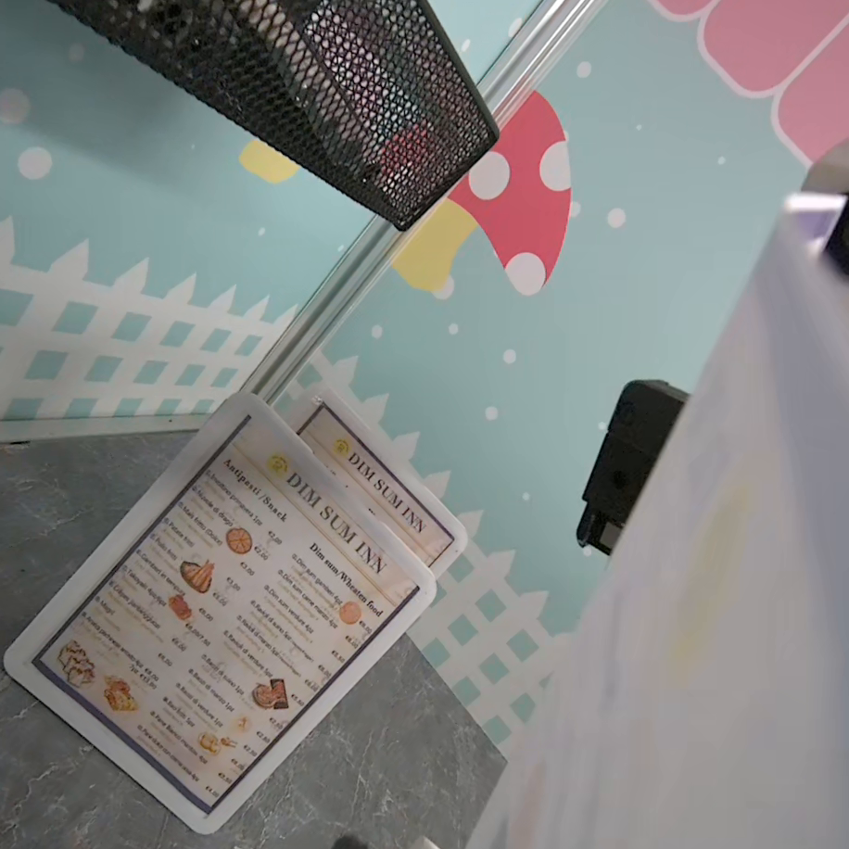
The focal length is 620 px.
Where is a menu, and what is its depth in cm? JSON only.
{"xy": [257, 586], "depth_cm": 38.3}
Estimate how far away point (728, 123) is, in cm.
62.5
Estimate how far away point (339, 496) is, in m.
0.378
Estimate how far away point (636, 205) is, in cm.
66.3
